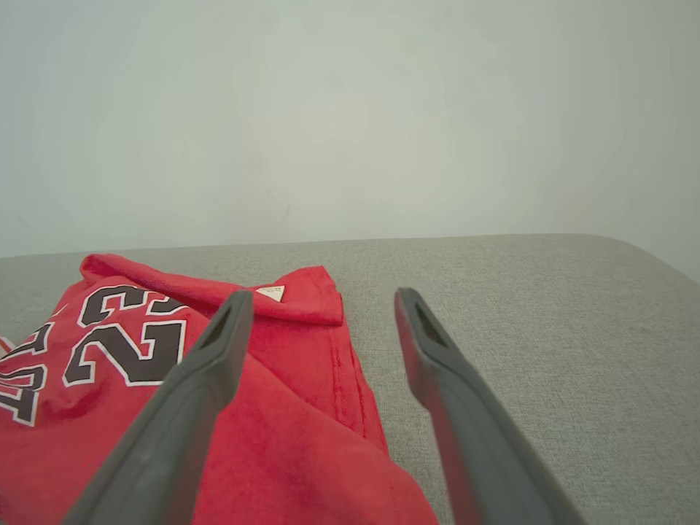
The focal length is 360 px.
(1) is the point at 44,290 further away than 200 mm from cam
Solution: Yes
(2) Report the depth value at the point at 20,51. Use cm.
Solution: 59.2 cm
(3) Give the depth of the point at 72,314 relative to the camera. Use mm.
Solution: 253 mm
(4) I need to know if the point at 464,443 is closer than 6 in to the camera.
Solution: Yes
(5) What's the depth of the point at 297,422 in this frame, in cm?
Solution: 19.2 cm
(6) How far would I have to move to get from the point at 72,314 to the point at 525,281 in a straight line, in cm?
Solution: 39.7 cm
